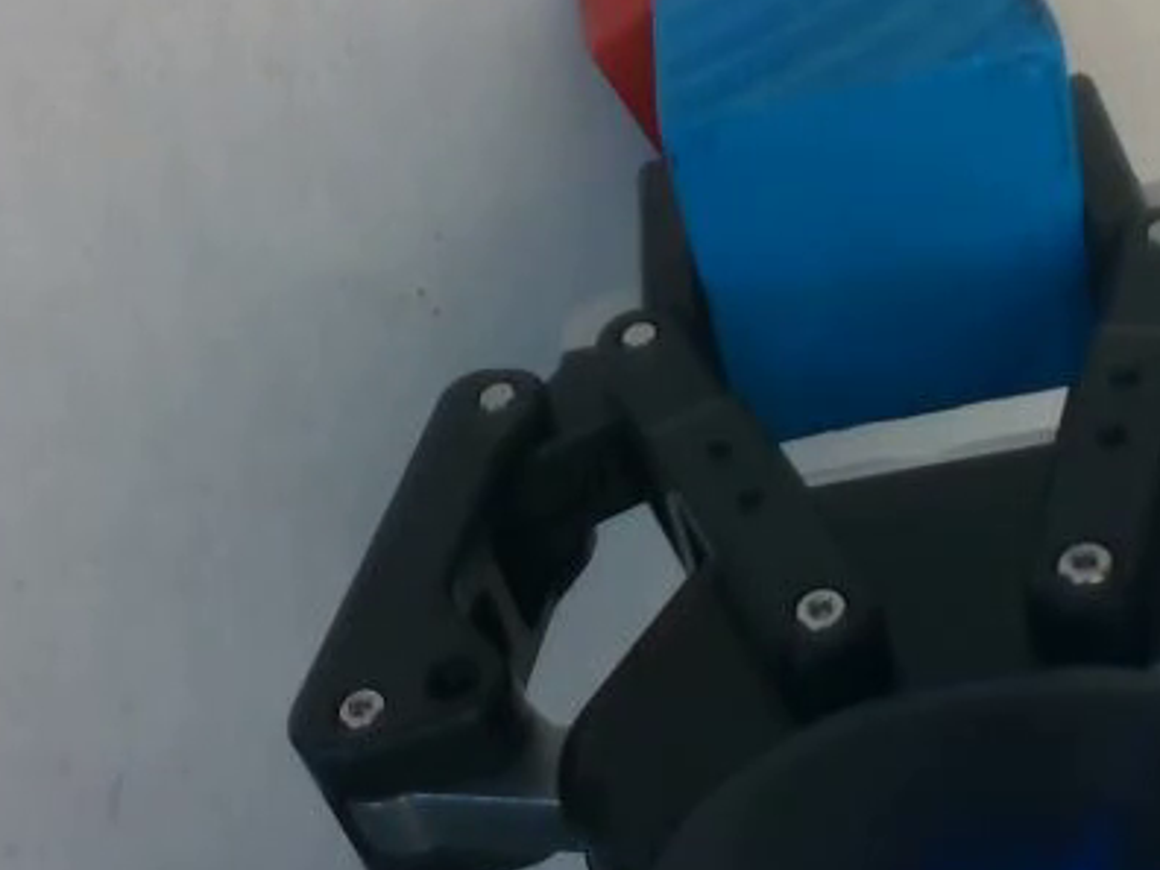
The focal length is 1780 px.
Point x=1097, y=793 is 21.6 cm above the table.
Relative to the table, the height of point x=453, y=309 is 0.0 cm.
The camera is 29.6 cm above the table.
